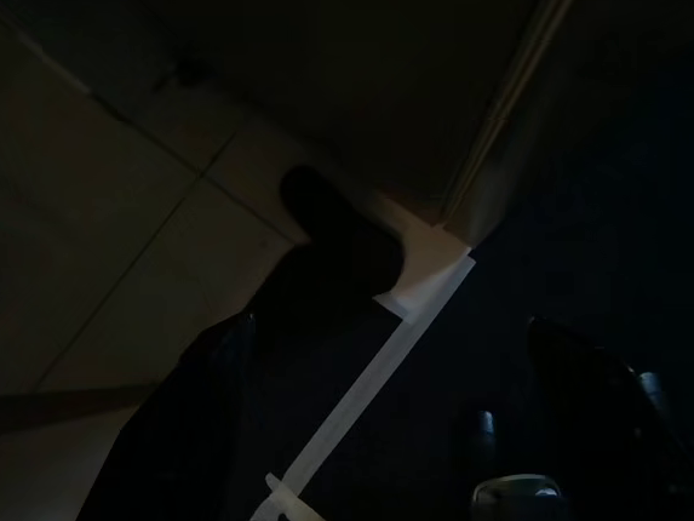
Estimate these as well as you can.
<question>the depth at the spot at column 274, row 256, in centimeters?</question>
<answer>69.5 cm</answer>
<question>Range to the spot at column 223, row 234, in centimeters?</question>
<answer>70.7 cm</answer>
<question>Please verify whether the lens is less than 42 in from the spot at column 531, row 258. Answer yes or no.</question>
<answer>Yes</answer>
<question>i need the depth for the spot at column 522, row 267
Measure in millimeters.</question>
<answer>662 mm</answer>
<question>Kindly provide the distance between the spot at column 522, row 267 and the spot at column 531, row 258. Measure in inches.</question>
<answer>0.7 in</answer>
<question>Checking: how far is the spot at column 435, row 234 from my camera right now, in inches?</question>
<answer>26.8 in</answer>
